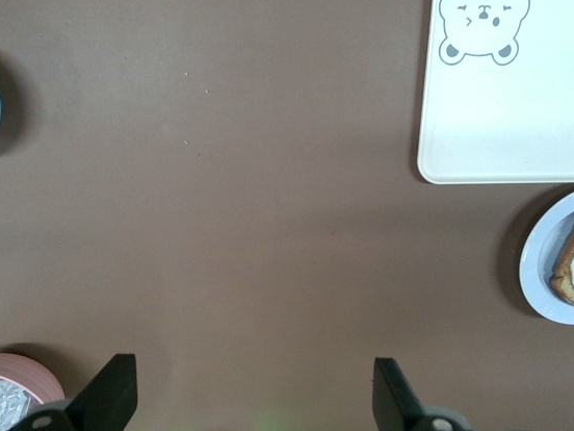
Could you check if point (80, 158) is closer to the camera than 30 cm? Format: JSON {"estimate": false}
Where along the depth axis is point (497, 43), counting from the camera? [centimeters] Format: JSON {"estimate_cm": 52.1}
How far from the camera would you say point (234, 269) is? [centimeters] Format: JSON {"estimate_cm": 58.4}
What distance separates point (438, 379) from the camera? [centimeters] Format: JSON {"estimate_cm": 65.9}
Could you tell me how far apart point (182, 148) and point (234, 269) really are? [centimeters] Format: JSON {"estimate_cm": 18.5}
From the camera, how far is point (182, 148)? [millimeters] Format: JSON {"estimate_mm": 533}
